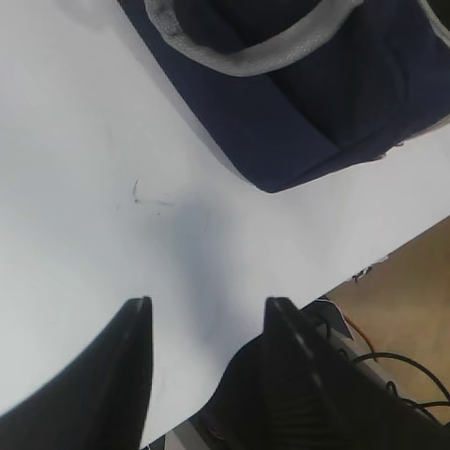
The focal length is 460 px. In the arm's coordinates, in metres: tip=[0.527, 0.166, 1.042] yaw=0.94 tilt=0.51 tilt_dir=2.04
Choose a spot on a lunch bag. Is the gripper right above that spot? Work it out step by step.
Lunch bag: at (322, 94)
Going straight down, the gripper lands at: (126, 279)
Gap right in the picture ≈ 0.090 m
Gap up in the picture ≈ 0.109 m
Picture right, in the arm's axes = (cos(yaw), sin(yaw)) = (cos(0.94), sin(0.94)) = (0.590, 0.808)
Picture up, in the arm's axes = (-sin(yaw), cos(yaw)) = (-0.808, 0.590)
Move = gap right * picture right + gap up * picture up = 0.090 * (0.590, 0.808) + 0.109 * (-0.808, 0.590) = (-0.035, 0.137) m
Target = tip + move = (0.527, 0.166) + (-0.035, 0.137) = (0.492, 0.303) m
Distance to move = sqrt((-0.035)^2 + 0.137^2) = 0.141 m
Lined up (within 0.02 m)? 0.141 >= 0.02, so no
